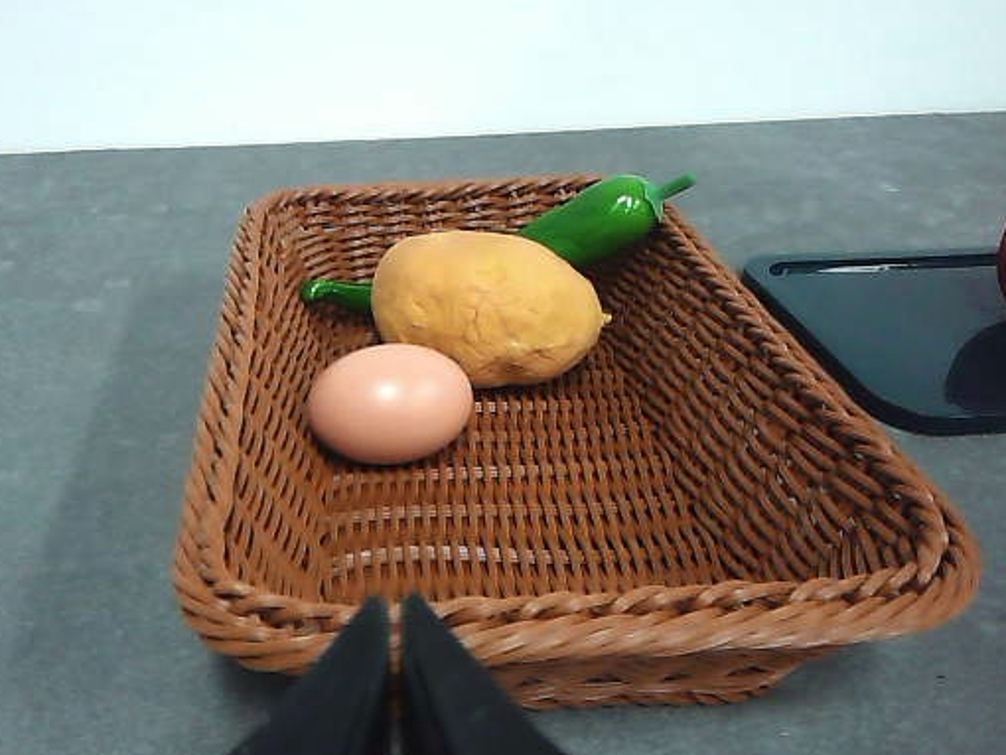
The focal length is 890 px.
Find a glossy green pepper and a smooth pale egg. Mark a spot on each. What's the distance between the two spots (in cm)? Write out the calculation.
Glossy green pepper: pixel (596, 221), depth ≈ 39.3 cm
Smooth pale egg: pixel (391, 403), depth ≈ 31.2 cm
Difference across the image ≈ 12.0 cm
Depth difference = 39.3 - 31.2 = 8.1 cm
Distance = sqrt(difference across the image^2 + depth difference^2) = sqrt(12.0^2 + 8.1^2) = 14.5 cm
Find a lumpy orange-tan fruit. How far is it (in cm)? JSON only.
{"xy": [488, 302], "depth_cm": 33.9}
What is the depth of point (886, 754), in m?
0.242
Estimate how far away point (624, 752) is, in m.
0.243
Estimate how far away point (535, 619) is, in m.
0.203
